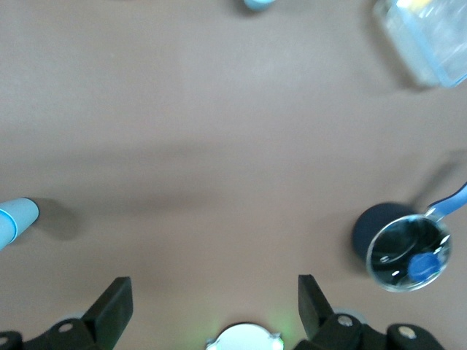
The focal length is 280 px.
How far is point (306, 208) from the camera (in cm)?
61.5
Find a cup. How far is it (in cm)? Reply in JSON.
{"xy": [403, 244], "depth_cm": 57.0}
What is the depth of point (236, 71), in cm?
53.4
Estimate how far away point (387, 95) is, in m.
0.553
